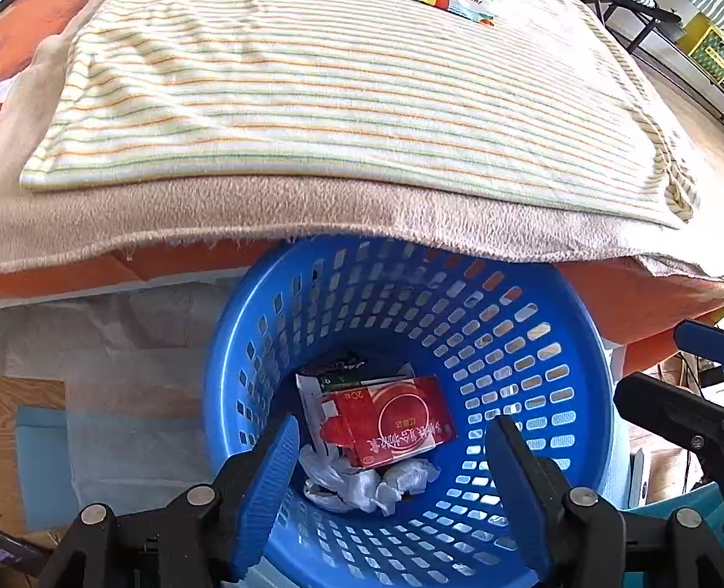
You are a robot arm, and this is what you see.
[request] please estimate depth for the surface at (216, 31)
a. 17.7cm
b. 9.9cm
[reply] a.
[request] Ranking the blue plastic basket seen at (513, 328) and the red box seen at (394, 421) by distance from the camera, which comes out farther?
a. the red box
b. the blue plastic basket
[reply] a.
[request] How far is it from the surface at (280, 154) over to the surface at (175, 158)?
a. 4.4cm
b. 2.2cm
[reply] a.
